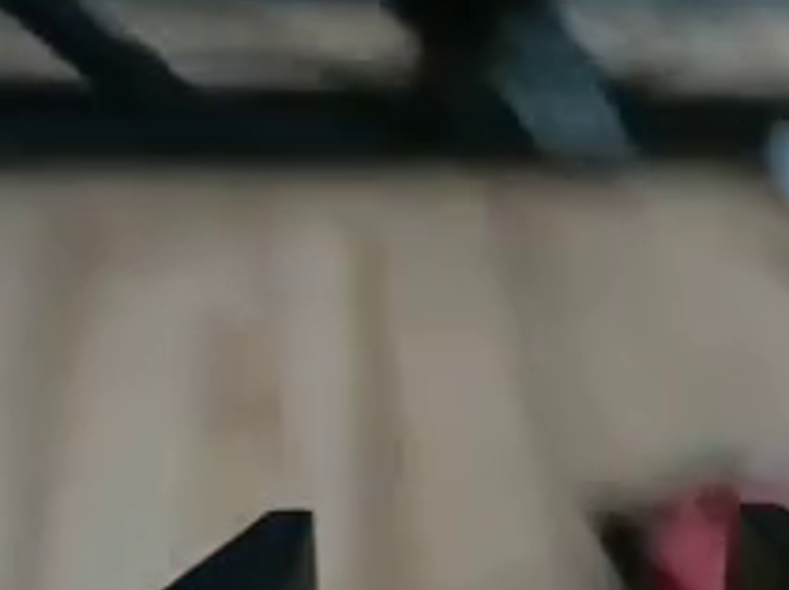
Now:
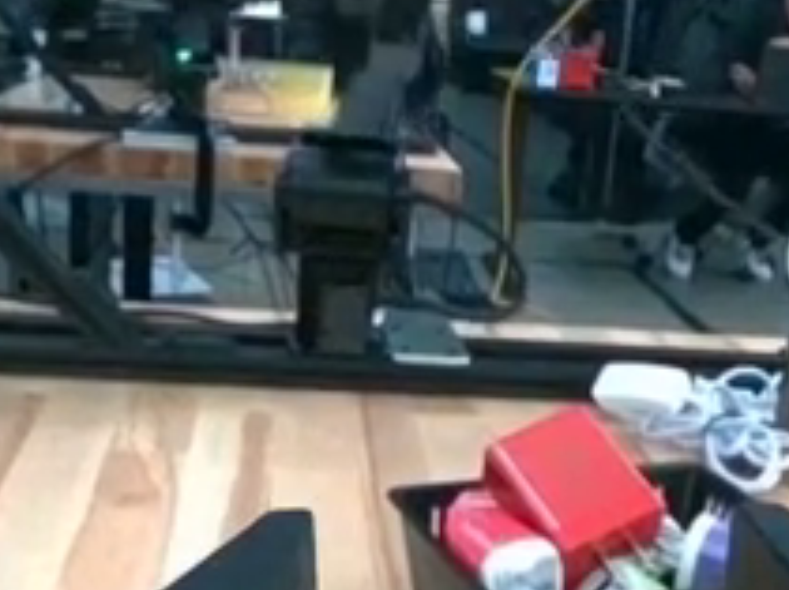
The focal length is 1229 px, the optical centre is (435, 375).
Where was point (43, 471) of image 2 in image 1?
[122, 370]
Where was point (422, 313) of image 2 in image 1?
[557, 46]
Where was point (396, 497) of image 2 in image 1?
[600, 532]
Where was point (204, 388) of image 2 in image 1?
[298, 187]
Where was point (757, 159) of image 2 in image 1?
out of view
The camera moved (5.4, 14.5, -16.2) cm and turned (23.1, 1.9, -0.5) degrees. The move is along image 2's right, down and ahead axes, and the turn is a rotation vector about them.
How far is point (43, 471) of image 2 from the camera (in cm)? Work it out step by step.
Match in image 1: (122, 370)
Lens distortion: small
Without the rotation = (122, 370) rotated by (-23.1, -1.9, 0.5) degrees = (47, 893)
Disparity in y = 893 - 471 = 422 px
Pixels from centre = 893 - 375 = 518 px
Depth = (focal length × move down - pixels from centre × move ahead) / disparity = (1229 × 14.5 - 518 × (-16.2)) / 422 = (17820.5 - (-8391.6)) / 422 = 26212.1 / 422 = 62.1 cm
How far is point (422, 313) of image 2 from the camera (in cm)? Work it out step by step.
Match in image 1: (557, 46)
Lens distortion: small
Without the rotation = (557, 46) rotated by (-23.1, -1.9, 0.5) degrees = (514, 551)
Disparity in y = 551 - 313 = 238 px
Pixels from centre = 551 - 375 = 176 px
Depth = (focal length × move down - pixels from centre × move ahead) / disparity = (1229 × 14.5 - 176 × (-16.2)) / 238 = (17820.5 - (-2851.2)) / 238 = 20671.7 / 238 = 86.9 cm
